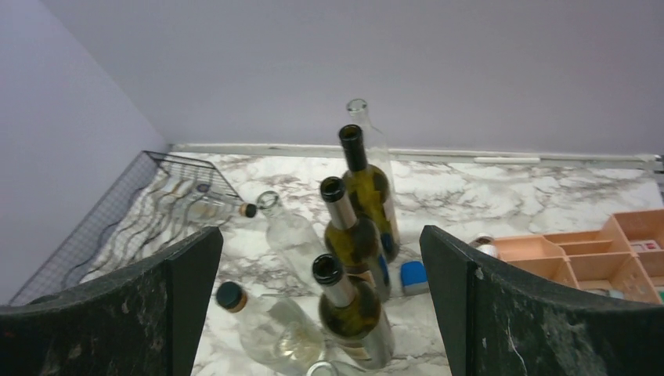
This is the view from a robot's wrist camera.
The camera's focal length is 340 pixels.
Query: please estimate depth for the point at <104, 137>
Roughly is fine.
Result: 33 in
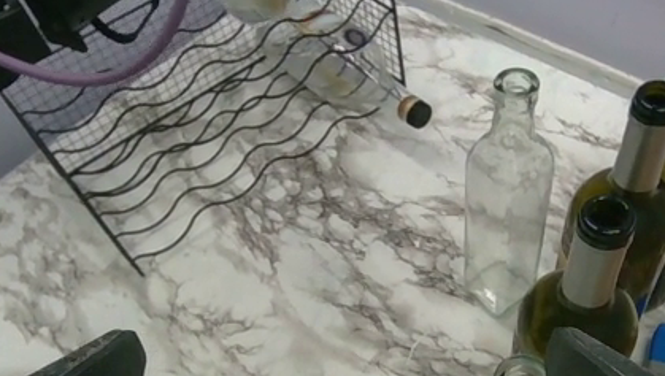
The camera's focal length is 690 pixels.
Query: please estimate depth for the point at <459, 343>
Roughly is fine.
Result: 24 in
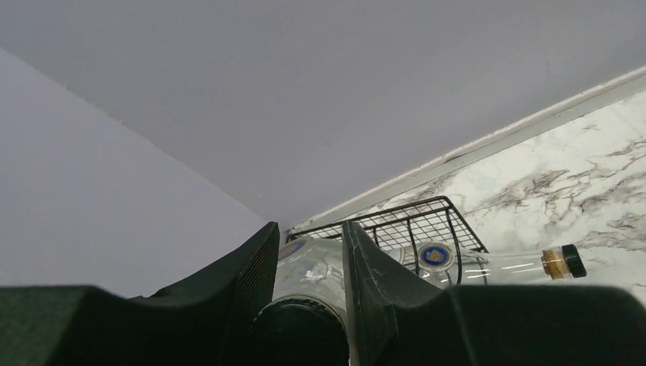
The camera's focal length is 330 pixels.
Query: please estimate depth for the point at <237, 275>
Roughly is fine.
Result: 3 in
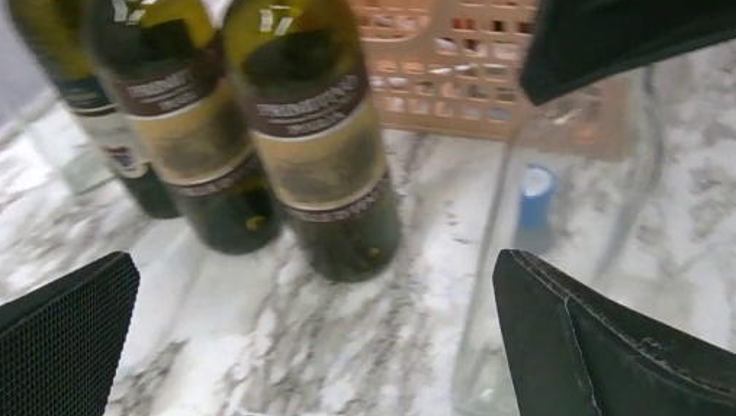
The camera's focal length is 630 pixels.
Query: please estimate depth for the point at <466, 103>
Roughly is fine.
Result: 19 in
